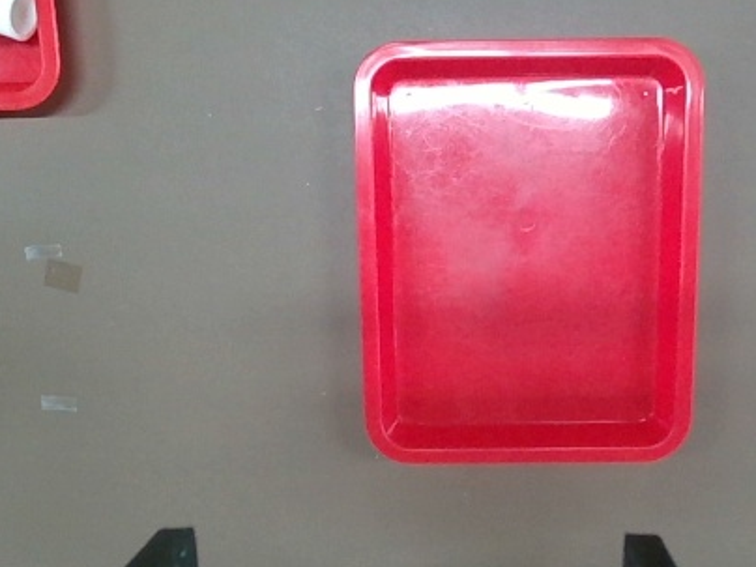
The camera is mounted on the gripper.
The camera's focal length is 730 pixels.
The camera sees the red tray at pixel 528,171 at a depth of 58 cm.
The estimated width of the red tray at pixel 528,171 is 26 cm.
